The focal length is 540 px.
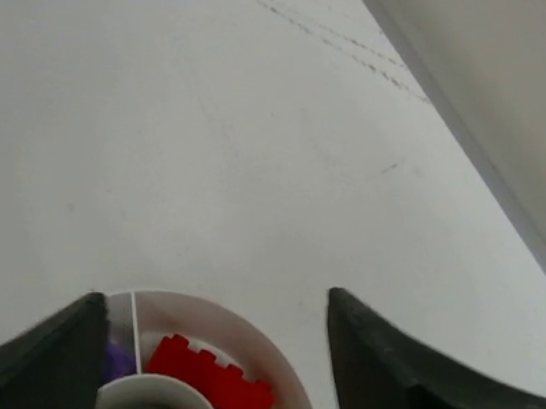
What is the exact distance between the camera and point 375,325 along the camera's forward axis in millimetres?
113

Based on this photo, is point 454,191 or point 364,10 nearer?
point 454,191

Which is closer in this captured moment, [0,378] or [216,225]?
[0,378]

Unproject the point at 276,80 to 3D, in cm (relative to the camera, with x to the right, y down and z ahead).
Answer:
(0.2, -9.9, 43.9)

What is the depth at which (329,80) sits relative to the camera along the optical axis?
1.475ft

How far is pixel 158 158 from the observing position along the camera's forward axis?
38.5 cm

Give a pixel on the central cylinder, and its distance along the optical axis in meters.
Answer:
(139,383), 0.203 meters

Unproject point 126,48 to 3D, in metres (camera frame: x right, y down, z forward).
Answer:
(-0.116, -0.123, 0.427)

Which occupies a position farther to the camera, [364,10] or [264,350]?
[364,10]

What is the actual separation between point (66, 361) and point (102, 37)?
14.65 inches

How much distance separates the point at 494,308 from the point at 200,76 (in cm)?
27.5

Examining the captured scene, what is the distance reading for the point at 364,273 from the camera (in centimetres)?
37.2

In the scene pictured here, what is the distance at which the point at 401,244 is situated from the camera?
38.8 cm

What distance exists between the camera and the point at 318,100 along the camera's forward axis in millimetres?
437

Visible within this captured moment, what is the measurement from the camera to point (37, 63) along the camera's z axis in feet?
1.330

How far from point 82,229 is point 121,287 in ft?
0.158

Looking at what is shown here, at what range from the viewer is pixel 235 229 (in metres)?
0.370

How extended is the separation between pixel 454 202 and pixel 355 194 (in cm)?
7.6
